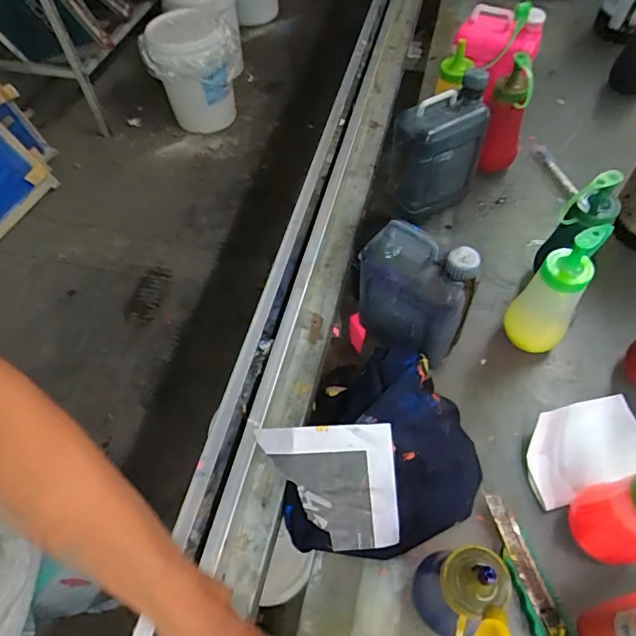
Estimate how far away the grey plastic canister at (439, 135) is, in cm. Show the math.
Opposite edges: (467, 69), (425, 220)
True size ≈ 19.9 cm
Apparent size = √((467 - 425)² + (220 - 69)²) = 157 px
Focal length ≈ 490 px
Depth = focal length · true size / apparent size = 490 · 19.9 / 157 = 62.1 cm
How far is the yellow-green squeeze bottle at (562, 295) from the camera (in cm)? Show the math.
Opposite edges: (594, 226), (531, 353)
True size ≈ 14.6 cm
Apparent size = √((594 - 531)² + (353 - 226)²) = 142 px
Depth = focal length · true size / apparent size = 490 · 14.6 / 142 = 50.4 cm
